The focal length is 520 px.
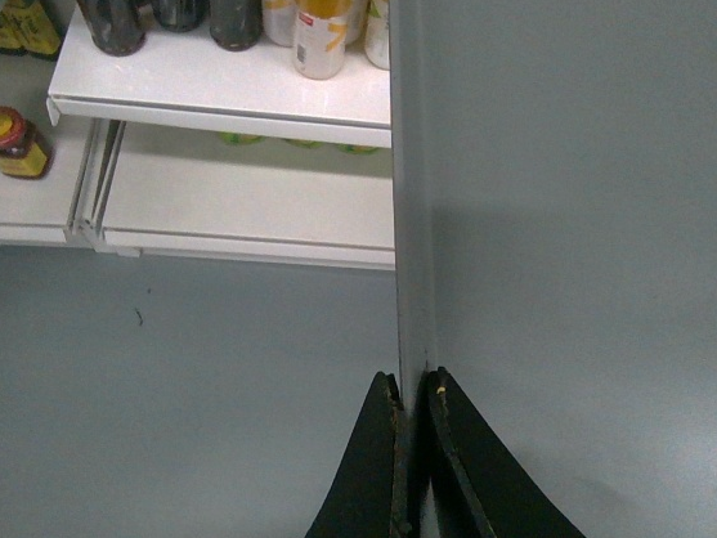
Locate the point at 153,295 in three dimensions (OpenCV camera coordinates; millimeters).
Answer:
(-380, 49, 961)

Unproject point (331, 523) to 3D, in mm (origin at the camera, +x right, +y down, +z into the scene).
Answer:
(-3, 32, 64)

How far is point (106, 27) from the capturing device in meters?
0.60

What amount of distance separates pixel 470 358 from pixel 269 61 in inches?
25.10

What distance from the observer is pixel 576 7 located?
128 mm

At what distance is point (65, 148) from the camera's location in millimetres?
867

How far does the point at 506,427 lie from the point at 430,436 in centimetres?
2.6

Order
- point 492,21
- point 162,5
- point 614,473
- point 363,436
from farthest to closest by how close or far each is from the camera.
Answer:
1. point 162,5
2. point 492,21
3. point 614,473
4. point 363,436

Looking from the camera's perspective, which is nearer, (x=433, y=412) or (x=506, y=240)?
(x=433, y=412)

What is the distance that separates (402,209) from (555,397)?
49 millimetres

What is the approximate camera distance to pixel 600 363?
10.5cm

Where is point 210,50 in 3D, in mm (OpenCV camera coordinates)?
(-188, -278, 658)

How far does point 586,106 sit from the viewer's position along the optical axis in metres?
0.12

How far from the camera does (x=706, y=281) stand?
11.5 centimetres

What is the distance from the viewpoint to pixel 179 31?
654 mm

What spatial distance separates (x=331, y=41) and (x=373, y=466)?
0.61 m

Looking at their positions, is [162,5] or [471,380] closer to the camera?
[471,380]

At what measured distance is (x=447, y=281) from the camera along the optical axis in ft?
0.37

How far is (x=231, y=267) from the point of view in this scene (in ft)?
3.26

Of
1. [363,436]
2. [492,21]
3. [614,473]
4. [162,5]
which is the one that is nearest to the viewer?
[363,436]

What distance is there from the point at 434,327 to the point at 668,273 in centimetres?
5.3

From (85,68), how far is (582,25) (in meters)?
0.67

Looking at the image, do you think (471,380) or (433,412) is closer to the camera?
(433,412)
